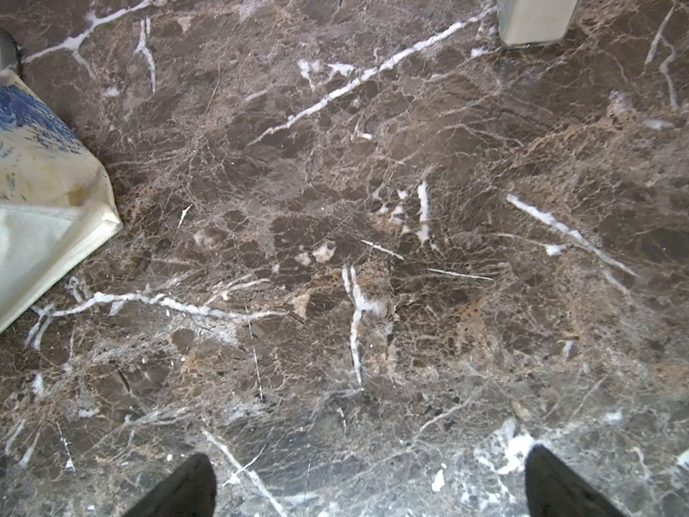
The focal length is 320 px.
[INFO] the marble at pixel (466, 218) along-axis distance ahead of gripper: 14.1 cm
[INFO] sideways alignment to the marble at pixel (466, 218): 6.2 cm right
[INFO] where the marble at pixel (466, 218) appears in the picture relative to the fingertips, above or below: above
